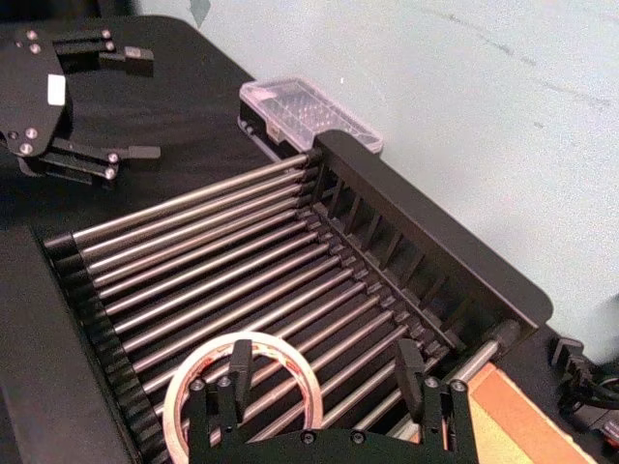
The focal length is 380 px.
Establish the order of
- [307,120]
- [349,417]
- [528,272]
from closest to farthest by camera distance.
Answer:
[349,417]
[528,272]
[307,120]

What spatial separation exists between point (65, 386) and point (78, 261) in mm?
99

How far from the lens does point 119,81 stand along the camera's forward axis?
0.493 meters

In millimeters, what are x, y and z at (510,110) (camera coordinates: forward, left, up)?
(297, -156, 100)

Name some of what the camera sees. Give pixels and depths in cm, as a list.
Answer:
- white roll (173, 410): 20.8 cm

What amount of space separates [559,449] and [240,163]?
0.365m

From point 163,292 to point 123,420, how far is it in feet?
0.363

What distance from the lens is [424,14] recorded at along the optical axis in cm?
32.5

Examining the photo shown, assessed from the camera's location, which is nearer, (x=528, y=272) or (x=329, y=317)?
(x=329, y=317)

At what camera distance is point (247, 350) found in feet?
0.566

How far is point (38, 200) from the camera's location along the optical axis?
0.337 m

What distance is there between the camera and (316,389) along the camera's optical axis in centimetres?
23.9

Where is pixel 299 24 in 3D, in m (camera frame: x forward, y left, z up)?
(0.452, 0.015, 0.255)

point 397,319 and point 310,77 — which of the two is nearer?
point 397,319

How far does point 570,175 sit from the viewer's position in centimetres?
27.9

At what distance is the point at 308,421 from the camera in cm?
23.4

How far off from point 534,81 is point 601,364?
0.234 meters

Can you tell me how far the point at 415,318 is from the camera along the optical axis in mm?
300
